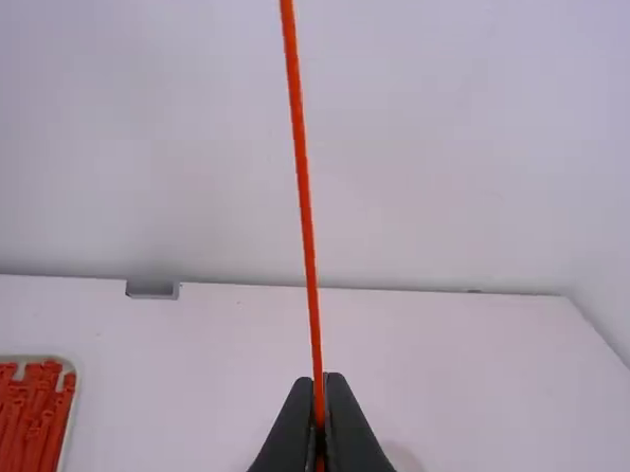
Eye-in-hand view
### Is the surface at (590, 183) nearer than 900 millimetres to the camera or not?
Yes

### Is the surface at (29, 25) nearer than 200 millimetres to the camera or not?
No

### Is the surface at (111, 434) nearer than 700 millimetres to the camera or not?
Yes

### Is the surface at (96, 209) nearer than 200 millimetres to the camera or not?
No

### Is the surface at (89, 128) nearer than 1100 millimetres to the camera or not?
Yes

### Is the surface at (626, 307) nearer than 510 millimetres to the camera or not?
No

